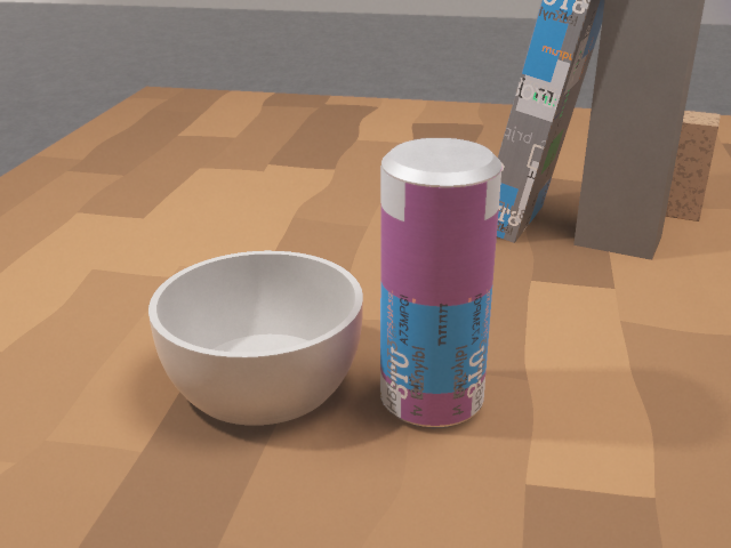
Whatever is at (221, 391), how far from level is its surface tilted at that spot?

80°

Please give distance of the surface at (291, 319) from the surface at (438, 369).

12 cm

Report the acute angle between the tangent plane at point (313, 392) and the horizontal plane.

72°

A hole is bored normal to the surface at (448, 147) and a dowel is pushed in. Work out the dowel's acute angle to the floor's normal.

0°

